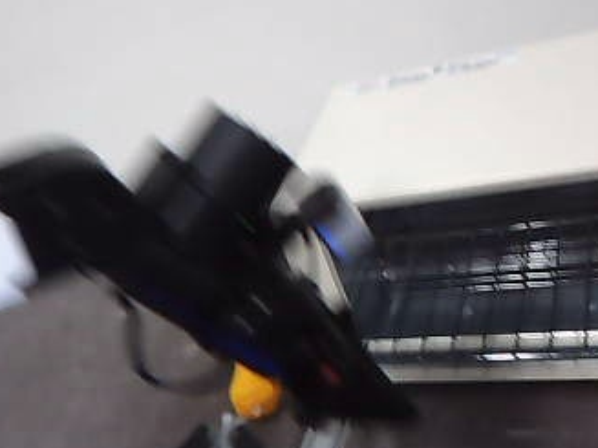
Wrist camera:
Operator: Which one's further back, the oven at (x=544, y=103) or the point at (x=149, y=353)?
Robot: The point at (x=149, y=353)
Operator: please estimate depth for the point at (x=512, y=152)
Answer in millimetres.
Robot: 590 millimetres
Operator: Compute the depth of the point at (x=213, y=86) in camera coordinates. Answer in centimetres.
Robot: 106.1 centimetres
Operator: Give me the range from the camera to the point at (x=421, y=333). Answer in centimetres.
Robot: 69.4 centimetres
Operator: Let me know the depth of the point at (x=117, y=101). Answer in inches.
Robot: 43.3 inches
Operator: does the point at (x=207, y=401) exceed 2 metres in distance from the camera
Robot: No
